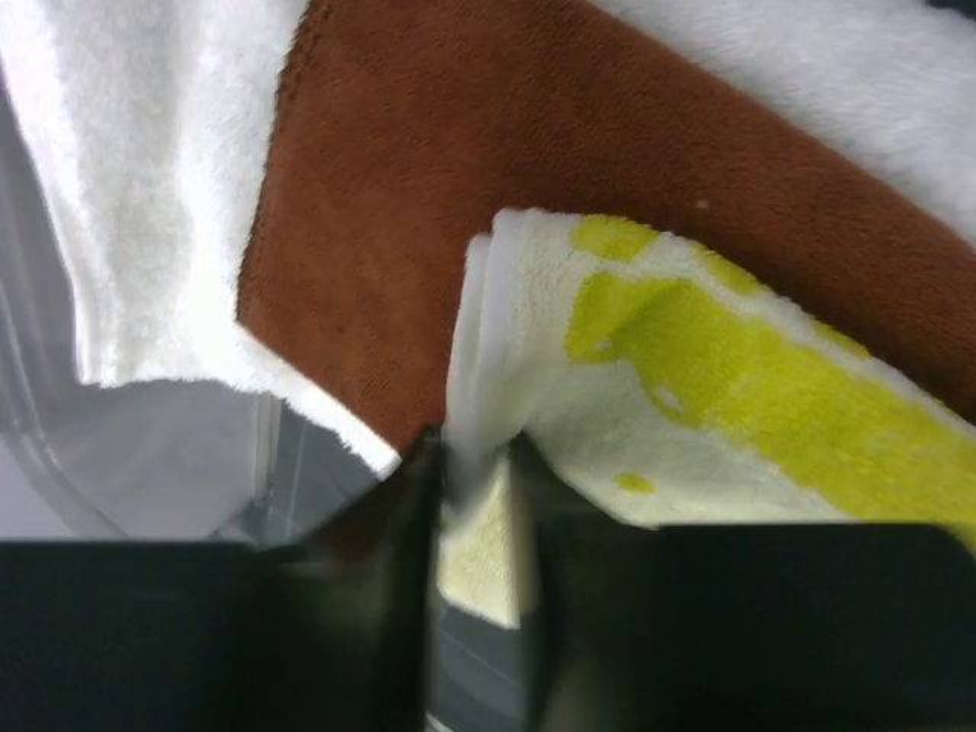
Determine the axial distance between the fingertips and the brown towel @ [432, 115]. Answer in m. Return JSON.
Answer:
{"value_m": 0.038}
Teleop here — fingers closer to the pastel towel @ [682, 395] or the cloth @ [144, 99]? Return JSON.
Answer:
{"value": "pastel towel"}
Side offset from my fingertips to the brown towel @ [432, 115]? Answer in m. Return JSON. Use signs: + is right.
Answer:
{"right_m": -0.008}
